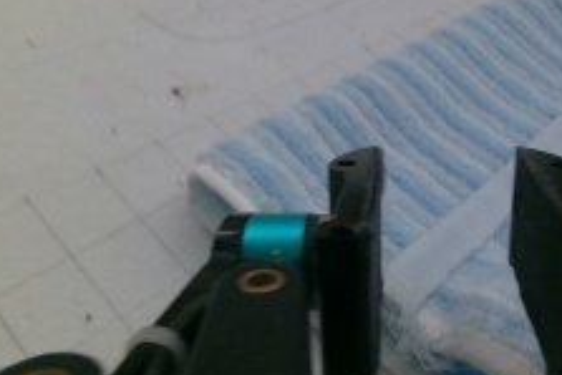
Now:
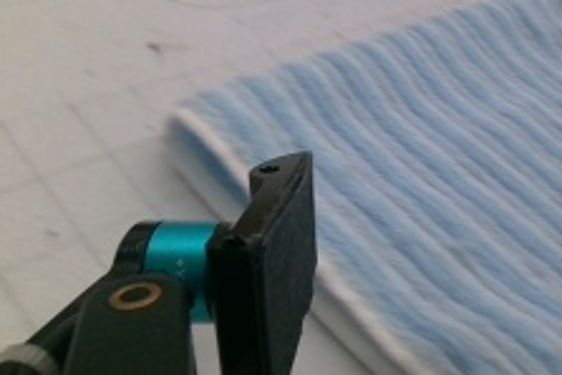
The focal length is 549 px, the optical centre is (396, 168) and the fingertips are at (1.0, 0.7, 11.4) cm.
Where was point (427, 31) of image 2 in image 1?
[456, 35]
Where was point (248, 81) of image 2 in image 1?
[270, 123]
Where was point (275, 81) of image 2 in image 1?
[299, 118]
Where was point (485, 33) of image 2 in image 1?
[518, 27]
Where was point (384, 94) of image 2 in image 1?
[417, 112]
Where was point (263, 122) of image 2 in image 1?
[288, 167]
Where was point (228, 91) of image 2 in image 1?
[249, 138]
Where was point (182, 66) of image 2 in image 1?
[207, 109]
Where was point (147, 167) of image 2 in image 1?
[179, 228]
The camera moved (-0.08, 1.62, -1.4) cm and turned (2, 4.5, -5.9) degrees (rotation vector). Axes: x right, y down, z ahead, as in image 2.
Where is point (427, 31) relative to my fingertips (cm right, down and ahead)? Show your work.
Match in image 1: (456, 35)
Lens distortion: small
Corrected for the turn = (456, 35) rotated by (-2, -4.5, 5.9) degrees = (425, 60)
Disparity in y = 60 - 31 = 29 px
Pixels from centre = 60 - 168 = -108 px
Depth = (focal length * move down - pixels from centre * move ahead) / disparity = (549 * 1.62 - (-108) * (-1.4)) / 29 = (889.38 - 151.2) / 29 = 738.18 / 29 = 25.5 cm
Right of the camera = (x - centre x) * depth / focal length = (427 - 396) * 25.5 / 549 = 1.4 cm
Down from the camera = (y - centre y) * depth / focal length = (31 - 168) * 25.5 / 549 = -6.4 cm
From the fingertips = (right, down, depth) - fingertips = (1.4, -6.4, 25.5) - (1.0, 0.7, 11.4) = (0.4, -7.1, 14.1) cm
Between the fingers? no
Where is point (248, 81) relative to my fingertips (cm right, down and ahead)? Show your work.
Match in image 1: (270, 123)
Lens distortion: small
Corrected for the turn = (270, 123) rotated by (-2, -4.5, 5.9) degrees = (229, 126)
Disparity in y = 126 - 81 = 45 px
Pixels from centre = 126 - 168 = -42 px
Depth = (focal length * move down - pixels from centre * move ahead) / disparity = (549 * 1.62 - (-42) * (-1.4)) / 45 = (889.38 - 58.8) / 45 = 830.58 / 45 = 18.5 cm
Right of the camera = (x - centre x) * depth / focal length = (248 - 396) * 18.5 / 549 = -5.0 cm
Down from the camera = (y - centre y) * depth / focal length = (81 - 168) * 18.5 / 549 = -2.9 cm
From the fingertips = (right, down, depth) - fingertips = (-5.0, -2.9, 18.5) - (1.0, 0.7, 11.4) = (-6.0, -3.6, 7.1) cm
Between the fingers? no
